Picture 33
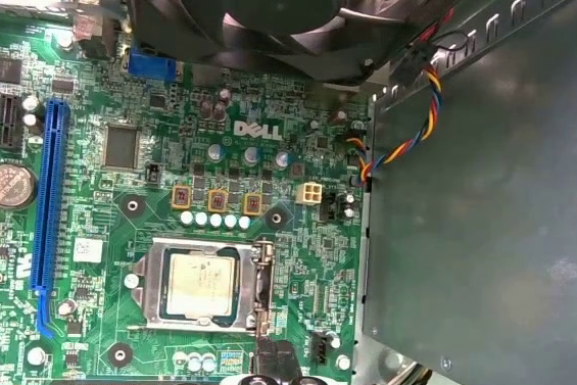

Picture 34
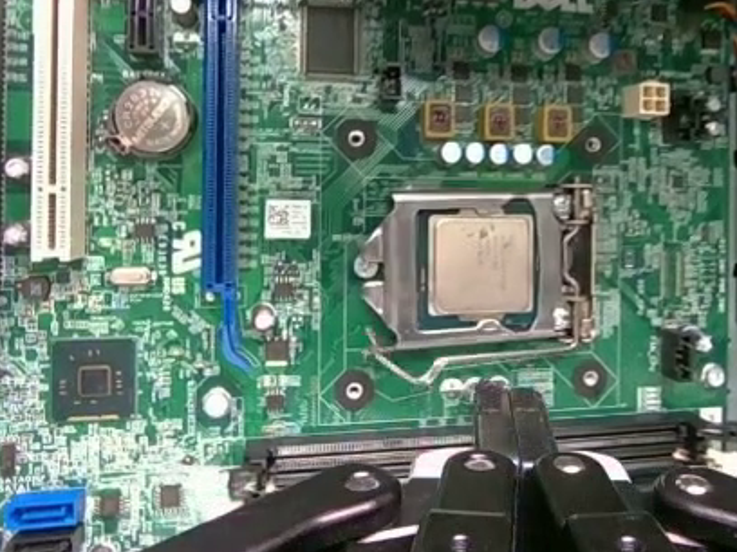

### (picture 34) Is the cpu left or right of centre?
right

